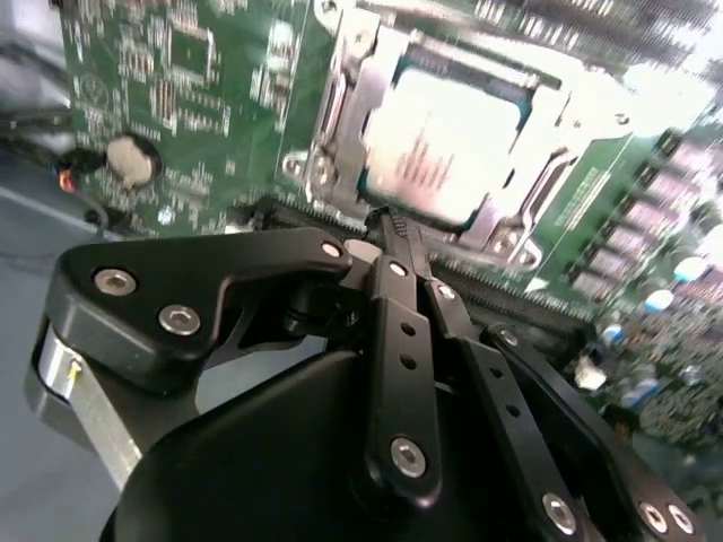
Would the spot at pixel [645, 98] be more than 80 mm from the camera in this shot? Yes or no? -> yes
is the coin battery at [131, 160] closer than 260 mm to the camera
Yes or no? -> yes
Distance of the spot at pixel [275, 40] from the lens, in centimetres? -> 14.6 cm
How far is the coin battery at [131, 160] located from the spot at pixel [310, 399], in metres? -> 0.150 m
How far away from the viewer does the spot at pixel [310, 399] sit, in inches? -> 3.0 in
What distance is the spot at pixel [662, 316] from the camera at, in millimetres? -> 168 mm
